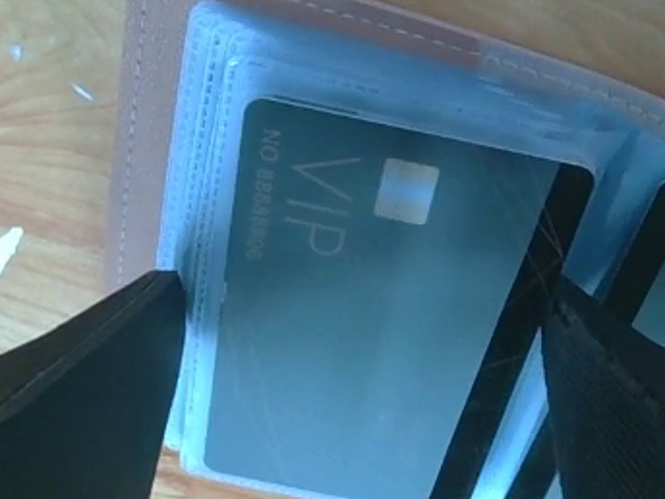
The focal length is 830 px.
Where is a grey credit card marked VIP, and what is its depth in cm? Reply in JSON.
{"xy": [385, 213], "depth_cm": 13.2}
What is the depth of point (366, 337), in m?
0.146
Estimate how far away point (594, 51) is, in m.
0.131
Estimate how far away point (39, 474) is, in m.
0.089
